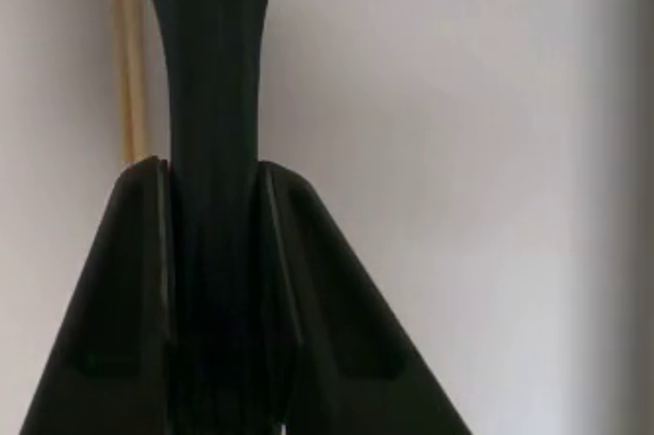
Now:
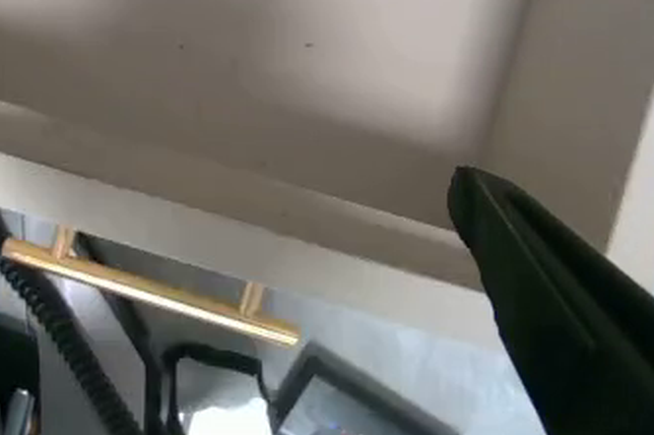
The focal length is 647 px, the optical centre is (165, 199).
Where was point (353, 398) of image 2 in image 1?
out of view
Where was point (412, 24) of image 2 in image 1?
[496, 415]
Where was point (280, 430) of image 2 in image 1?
out of view
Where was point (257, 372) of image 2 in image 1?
out of view
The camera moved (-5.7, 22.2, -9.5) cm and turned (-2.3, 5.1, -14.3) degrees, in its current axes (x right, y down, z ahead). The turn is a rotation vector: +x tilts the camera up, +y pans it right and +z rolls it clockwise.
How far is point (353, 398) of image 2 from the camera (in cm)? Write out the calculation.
Same point in image 1: out of view, so can't triangulate
Estimated depth ≈ 71.4 cm
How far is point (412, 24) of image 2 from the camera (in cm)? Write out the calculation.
Same point in image 1: (496, 415)
Lens distortion: small
With the camera's turn undone = (496, 415) rotated by (2.3, -5.1, 14.3) degrees = (367, 444)
Disparity in y = 444 − 24 = 420 px
Pixels from centre = 444 − 199 = 245 px
Depth = (focal length × move down − pixels from centre × move ahead) / disparity = (647 × 22.2 − 245 × (-9.5)) / 420 = (14363.4 − (-2327.5)) / 420 = 16690.9 / 420 = 39.7 cm
